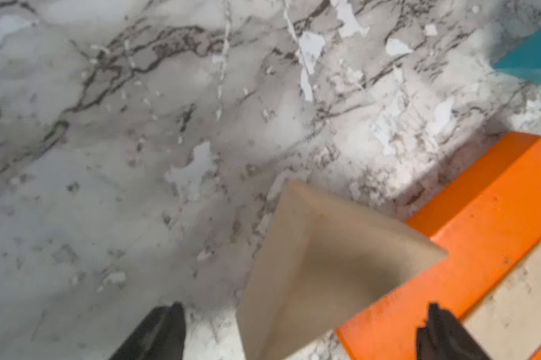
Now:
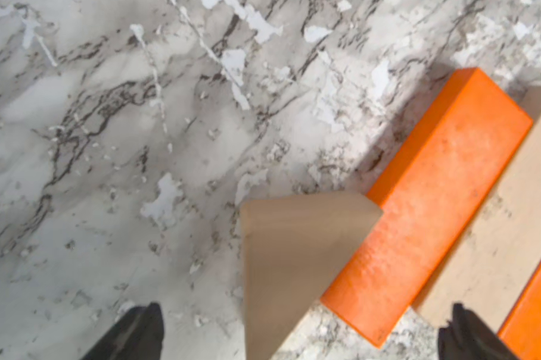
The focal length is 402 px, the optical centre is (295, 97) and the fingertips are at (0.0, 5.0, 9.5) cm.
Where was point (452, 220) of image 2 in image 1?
[479, 280]
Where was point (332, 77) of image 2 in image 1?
[399, 97]
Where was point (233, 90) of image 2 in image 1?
[302, 76]
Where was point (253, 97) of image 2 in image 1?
[319, 91]
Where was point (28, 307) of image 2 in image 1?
out of view
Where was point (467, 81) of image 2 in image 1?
[530, 146]
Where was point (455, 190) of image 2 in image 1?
[490, 251]
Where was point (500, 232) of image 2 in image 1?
[516, 305]
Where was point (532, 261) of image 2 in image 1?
[534, 342]
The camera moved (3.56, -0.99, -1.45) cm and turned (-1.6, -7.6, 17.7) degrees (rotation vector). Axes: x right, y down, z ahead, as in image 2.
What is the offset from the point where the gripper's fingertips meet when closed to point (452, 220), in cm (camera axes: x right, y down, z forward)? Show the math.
Match in image 1: (479, 280)
Lens distortion: small
With the camera's turn undone = (479, 280) rotated by (1.6, 7.6, -17.7) degrees = (595, 204)
Disparity in x = 595 - 452 = 143 px
Pixels from centre = 595 - 295 = 300 px
Depth = (focal length × move right - pixels from centre × move ahead) / disparity = (402 × 3.56 - 300 × (-1.45)) / 143 = (1431.12 - (-435)) / 143 = 1866.12 / 143 = 13.0 cm
Right of the camera ≈ 5.1 cm
Down from the camera ≈ 3.7 cm
Offset = (right, down, depth) - fingertips = (5.1, 3.7, 13.0) - (0.0, 5.0, 9.5) = (5.1, -1.3, 3.5) cm
If I closed now, would that point be between the fingertips? no
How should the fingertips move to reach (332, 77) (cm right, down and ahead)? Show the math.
Match in image 1: (399, 97)
Lens distortion: small
With the camera's turn undone = (399, 97) rotated by (1.6, 7.6, -17.7) degrees = (451, 44)
Disparity in x = 451 - 332 = 119 px
Pixels from centre = 451 - 295 = 156 px
Depth = (focal length × move right - pixels from centre × move ahead) / disparity = (402 × 3.56 - 156 × (-1.45)) / 119 = (1431.12 - (-226.2)) / 119 = 1657.32 / 119 = 13.9 cm
Right of the camera = (x - centre x) × depth / focal length = (332 - 295) × 13.9 / 402 = 1.3 cm
Down from the camera = (y - centre y) × depth / focal length = (77 - 97) × 13.9 / 402 = -0.7 cm
Offset = (right, down, depth) - fingertips = (1.3, -0.7, 13.9) - (0.0, 5.0, 9.5) = (1.3, -5.7, 4.4) cm
If I closed now, would that point be between the fingertips? no
